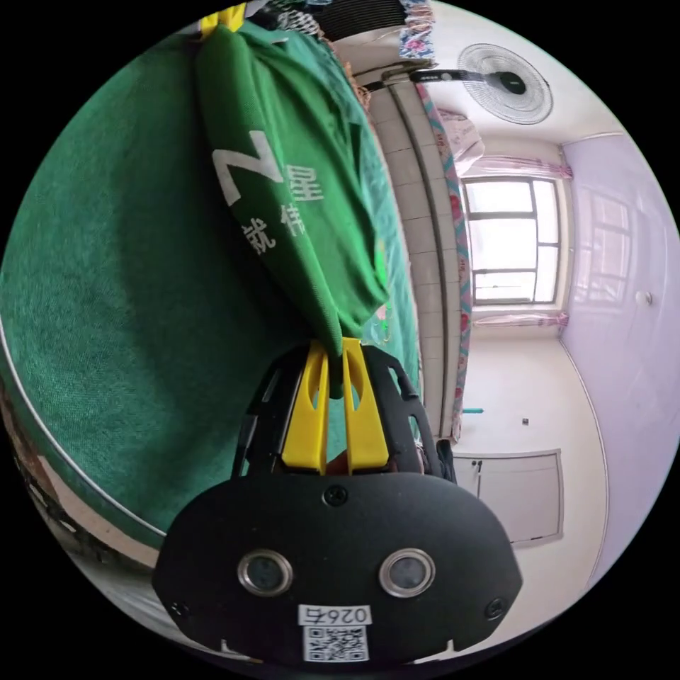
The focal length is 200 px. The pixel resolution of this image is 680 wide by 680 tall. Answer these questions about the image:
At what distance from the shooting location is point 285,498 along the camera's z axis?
43mm

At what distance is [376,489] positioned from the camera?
0.04 metres

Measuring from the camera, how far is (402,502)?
4.2 cm

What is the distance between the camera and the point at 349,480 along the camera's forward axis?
0.158ft

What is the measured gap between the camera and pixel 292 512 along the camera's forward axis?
0.04 meters

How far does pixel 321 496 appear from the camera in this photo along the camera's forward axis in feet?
0.14

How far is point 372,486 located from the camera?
0.05m
